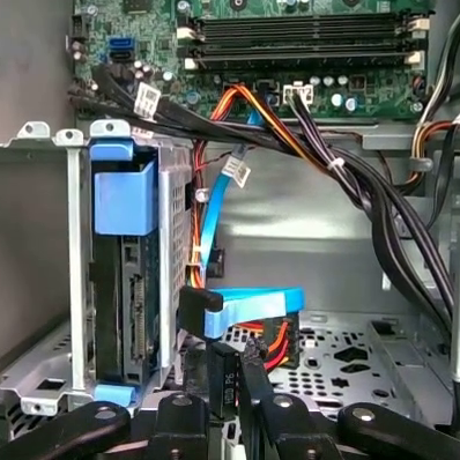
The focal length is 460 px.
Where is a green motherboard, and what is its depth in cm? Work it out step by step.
Location: (258, 16)
Endpoints: (75, 13), (427, 13)
Apparent size = 427 - 75 = 352 px
Physical size ≈ 23.8 cm
Distance = focal length × physical size / apparent size = 460 × 23.8 / 352 = 31.1 cm
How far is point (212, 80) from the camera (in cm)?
32.0
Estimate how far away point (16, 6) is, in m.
0.261
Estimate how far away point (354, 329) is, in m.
0.326
